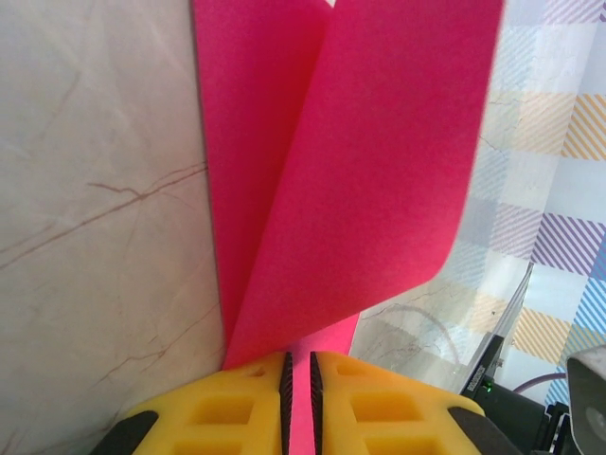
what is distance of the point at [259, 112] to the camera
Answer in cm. about 6.8 centimeters
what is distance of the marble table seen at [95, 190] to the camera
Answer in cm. about 5.0 centimeters
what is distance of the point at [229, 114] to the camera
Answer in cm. about 6.3 centimeters
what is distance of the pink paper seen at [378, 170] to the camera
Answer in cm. about 7.1 centimeters
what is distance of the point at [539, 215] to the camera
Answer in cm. about 48.4 centimeters
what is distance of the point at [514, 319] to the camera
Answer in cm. about 58.4 centimeters
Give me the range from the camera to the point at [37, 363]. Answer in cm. about 5.0 centimeters
